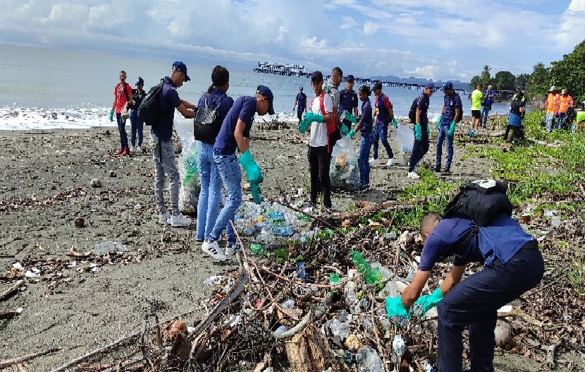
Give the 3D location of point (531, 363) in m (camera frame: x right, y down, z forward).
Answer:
(1.62, 1.21, 2.95)

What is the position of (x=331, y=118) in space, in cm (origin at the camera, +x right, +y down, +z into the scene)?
(51, -88, 569)

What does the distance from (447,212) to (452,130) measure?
637cm

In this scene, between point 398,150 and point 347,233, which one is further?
point 398,150

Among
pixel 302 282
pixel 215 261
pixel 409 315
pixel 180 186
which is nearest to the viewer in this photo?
pixel 409 315

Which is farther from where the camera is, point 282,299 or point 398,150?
point 398,150

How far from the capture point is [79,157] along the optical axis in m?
9.60

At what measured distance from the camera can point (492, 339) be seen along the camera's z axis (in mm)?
2506

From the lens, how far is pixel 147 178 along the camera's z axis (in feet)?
25.5

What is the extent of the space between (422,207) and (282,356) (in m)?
3.30

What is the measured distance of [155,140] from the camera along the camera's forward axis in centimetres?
504

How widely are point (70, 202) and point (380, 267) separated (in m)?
4.71

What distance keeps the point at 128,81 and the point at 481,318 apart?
4405 centimetres

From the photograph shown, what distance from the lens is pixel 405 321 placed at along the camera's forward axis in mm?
2918

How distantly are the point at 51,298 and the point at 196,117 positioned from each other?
83.9 inches

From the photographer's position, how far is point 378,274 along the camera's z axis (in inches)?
138

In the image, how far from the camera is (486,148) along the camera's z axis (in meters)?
11.3

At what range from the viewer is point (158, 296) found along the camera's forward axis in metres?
3.78

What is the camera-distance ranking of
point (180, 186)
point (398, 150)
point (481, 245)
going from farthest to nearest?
point (398, 150), point (180, 186), point (481, 245)

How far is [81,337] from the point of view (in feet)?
10.4

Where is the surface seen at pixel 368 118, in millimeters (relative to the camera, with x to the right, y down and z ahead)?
(1273, -1137, 7305)

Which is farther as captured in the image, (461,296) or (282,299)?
(282,299)

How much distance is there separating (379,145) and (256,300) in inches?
380
